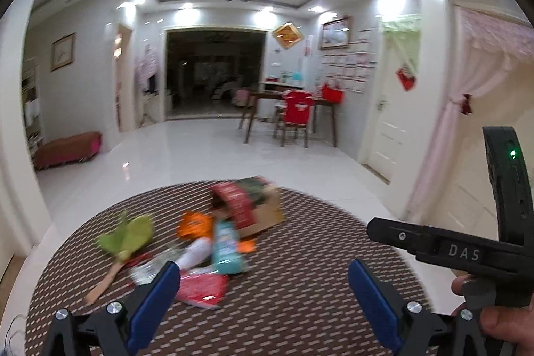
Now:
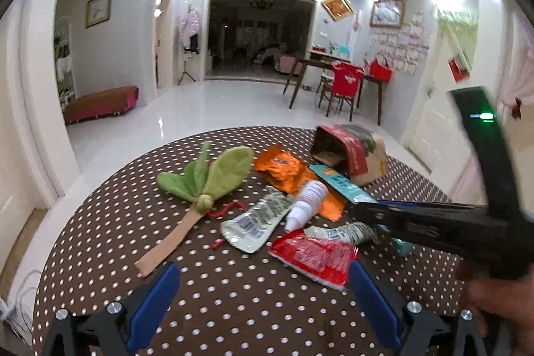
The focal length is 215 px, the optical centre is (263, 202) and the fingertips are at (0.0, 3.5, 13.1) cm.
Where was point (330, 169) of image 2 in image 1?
[223, 223]
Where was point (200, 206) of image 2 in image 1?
[120, 259]
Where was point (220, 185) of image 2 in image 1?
[133, 243]
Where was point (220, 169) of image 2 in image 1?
[131, 232]
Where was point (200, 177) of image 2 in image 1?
[120, 238]
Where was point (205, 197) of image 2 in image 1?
[123, 253]
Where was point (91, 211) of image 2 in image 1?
[59, 262]
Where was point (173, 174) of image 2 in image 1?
[109, 234]
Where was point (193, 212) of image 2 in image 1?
[118, 262]
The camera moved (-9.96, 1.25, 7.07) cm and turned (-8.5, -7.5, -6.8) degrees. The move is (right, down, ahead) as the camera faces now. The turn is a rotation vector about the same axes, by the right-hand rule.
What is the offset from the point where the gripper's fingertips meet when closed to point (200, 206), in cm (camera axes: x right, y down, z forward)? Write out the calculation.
Same point in image 1: (120, 259)
Lens distortion: too large to triangulate
Depth by eye ≈ 18.3 cm
Right of the camera ≈ -5.6 cm
Down from the camera ≈ 0.3 cm
Offset = (right, down, depth) - fingertips = (-5.6, 0.3, 18.3) - (0.0, 3.5, 13.1) = (-5.6, -3.2, 5.2) cm
Is that point where the fingertips would close? no
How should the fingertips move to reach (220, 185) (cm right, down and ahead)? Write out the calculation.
Same point in image 1: (133, 243)
Lens distortion: too large to triangulate
Depth by eye ≈ 19.9 cm
Right of the camera = (x - centre x) × depth / focal length = (220 - 263) × 19.9 / 215 = -4.0 cm
Down from the camera = (y - centre y) × depth / focal length = (185 - 202) × 19.9 / 215 = -1.6 cm
Offset = (right, down, depth) - fingertips = (-4.0, -1.6, 19.9) - (0.0, 3.5, 13.1) = (-4.0, -5.1, 6.8) cm
Is that point where the fingertips would close? no
